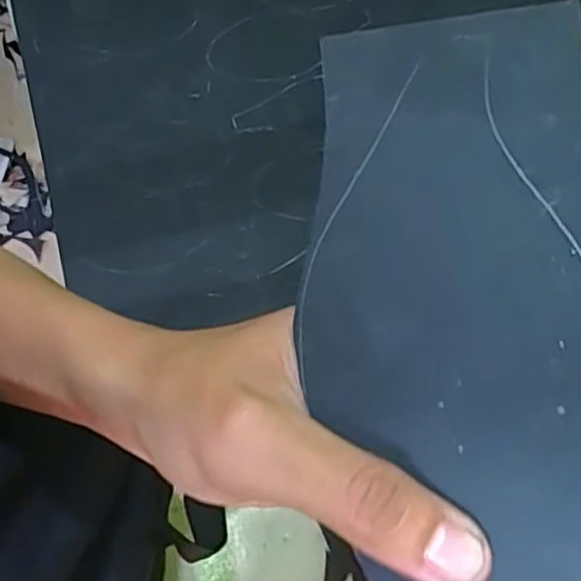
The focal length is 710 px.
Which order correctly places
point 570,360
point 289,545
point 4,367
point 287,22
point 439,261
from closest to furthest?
1. point 570,360
2. point 439,261
3. point 4,367
4. point 289,545
5. point 287,22

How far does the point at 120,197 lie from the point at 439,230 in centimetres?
57.5

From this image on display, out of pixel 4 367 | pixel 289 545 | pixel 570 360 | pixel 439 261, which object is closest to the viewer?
pixel 570 360

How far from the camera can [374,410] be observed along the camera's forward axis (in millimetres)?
189

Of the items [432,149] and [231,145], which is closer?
[432,149]

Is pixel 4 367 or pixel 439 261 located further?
pixel 4 367

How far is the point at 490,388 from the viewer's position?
0.184 meters

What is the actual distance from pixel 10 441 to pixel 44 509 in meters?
0.037

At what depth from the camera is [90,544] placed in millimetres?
358

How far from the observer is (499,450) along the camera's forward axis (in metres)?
0.179

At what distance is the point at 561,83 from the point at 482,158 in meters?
0.030

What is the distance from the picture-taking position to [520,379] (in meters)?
0.182

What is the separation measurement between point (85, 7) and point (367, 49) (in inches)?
23.79

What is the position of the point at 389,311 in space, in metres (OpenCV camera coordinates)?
(0.026, 0.005, 0.198)

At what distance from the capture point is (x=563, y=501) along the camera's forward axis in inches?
6.77

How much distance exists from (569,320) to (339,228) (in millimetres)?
64

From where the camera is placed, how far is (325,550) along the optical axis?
66.2 cm

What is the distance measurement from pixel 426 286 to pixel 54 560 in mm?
233

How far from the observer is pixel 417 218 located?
206 mm

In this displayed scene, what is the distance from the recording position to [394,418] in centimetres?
18.7

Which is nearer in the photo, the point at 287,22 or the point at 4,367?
the point at 4,367

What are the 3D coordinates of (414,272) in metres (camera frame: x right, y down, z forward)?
(0.034, -0.005, 0.202)

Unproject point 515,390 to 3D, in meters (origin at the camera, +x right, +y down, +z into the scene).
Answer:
(0.054, 0.024, 0.182)
